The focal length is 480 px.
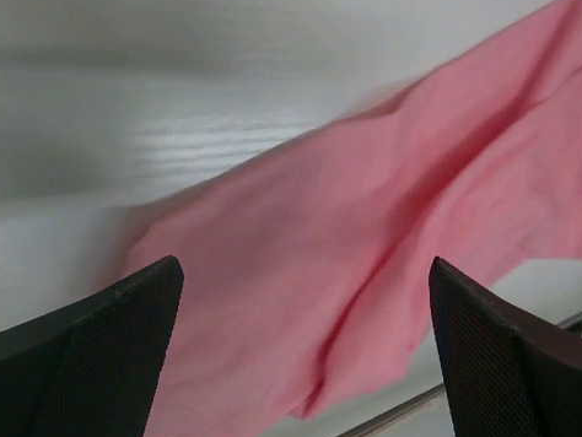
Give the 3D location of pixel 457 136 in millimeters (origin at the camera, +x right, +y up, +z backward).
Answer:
(90, 44, -254)

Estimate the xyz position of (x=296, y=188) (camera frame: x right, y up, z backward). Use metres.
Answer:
(0.003, 0.013, -0.211)

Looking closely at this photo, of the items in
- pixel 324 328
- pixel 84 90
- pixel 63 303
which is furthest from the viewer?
pixel 324 328

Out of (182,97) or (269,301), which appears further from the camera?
(269,301)

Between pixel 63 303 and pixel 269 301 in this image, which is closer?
pixel 63 303

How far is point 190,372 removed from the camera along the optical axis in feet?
0.733

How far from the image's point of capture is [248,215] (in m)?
0.205

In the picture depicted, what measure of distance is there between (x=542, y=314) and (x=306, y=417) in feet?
1.116

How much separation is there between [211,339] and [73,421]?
137mm

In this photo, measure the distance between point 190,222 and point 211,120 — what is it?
4.2cm

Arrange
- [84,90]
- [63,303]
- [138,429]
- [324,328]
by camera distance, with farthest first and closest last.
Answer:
[324,328], [63,303], [84,90], [138,429]

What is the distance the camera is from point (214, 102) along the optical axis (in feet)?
0.557

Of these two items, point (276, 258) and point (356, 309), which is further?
point (356, 309)

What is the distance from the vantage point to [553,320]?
52.0cm

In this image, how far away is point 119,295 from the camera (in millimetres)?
112

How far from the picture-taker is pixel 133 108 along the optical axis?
6.15 inches

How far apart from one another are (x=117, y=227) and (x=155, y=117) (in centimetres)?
4.3

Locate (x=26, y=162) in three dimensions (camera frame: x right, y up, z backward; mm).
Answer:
(-79, 17, -148)

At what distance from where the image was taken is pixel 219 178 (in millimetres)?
187

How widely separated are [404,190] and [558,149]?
11.7cm

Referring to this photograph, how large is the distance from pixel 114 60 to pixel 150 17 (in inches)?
0.66

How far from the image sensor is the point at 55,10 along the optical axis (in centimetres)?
13.2

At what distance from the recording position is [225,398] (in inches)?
9.22
